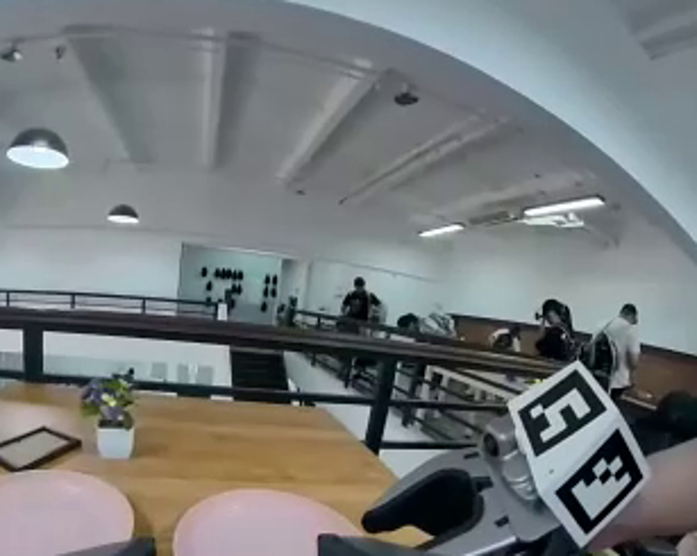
### What distance is the surface at (546, 241) from the camera at? A rough figure will do.
5.7 m

### Looking at this photo, what's the depth of the surface at (343, 448)? A rough figure will do.
0.7 m

### how far past the surface at (303, 479) is the surface at (60, 291), depth-wise
A rough figure will do.
4.3 m

### I'd like the distance from the camera to the surface at (221, 432). A rough figure will do.
0.7 m

### Need depth of the surface at (511, 110) from the camera. A rough figure will do.
3.6 m

### Depth to the surface at (421, 253), please. A rough figure will do.
7.5 m

